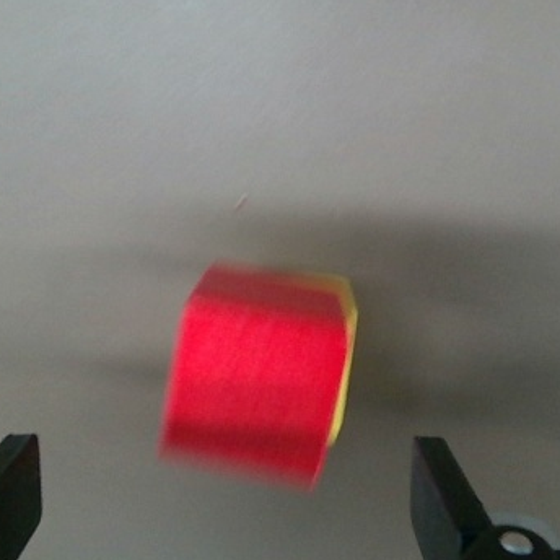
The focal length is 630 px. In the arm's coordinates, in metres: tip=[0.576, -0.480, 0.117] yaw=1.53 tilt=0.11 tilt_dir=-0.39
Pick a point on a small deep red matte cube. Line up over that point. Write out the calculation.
Small deep red matte cube: pixel (264, 350)
Going straight down, the gripper lands at: (236, 400)
Offset right in the picture ≈ 0.008 m
Offset up in the picture ≈ 0.016 m
Picture right, in the arm's axes = (cos(yaw), sin(yaw)) = (cos(1.53), sin(1.53)) = (0.041, 0.999)
Picture up, in the arm's axes = (-sin(yaw), cos(yaw)) = (-0.999, 0.041)
Move = offset right × picture right + offset up × picture up = 0.008 × (0.041, 0.999) + 0.016 × (-0.999, 0.041) = (-0.016, 0.009) m
Goal = tip + move = (0.576, -0.480) + (-0.016, 0.009) = (0.560, -0.471) m
Length of the move = √((-0.016)² + 0.009²) = 0.018 m
Lined up already (within 0.02 m)? 0.018 < 0.02, so yes
